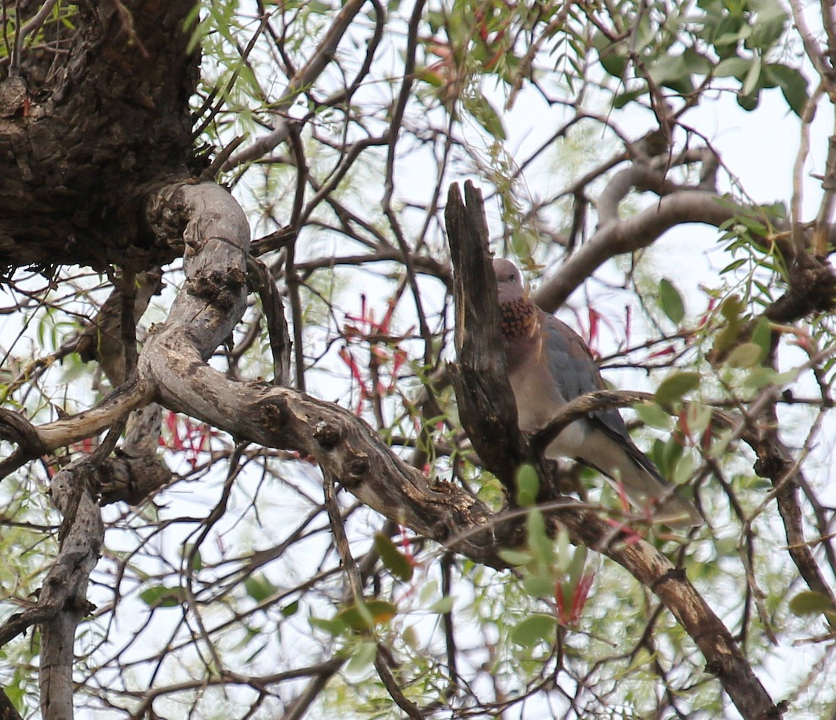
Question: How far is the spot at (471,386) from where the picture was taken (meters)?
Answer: 1.3 m or so.

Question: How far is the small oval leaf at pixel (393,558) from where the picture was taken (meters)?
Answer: 1.1 m or so.

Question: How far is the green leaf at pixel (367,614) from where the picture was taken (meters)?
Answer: 1.1 m or so.

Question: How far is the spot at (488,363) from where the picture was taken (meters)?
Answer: 1.3 m or so.

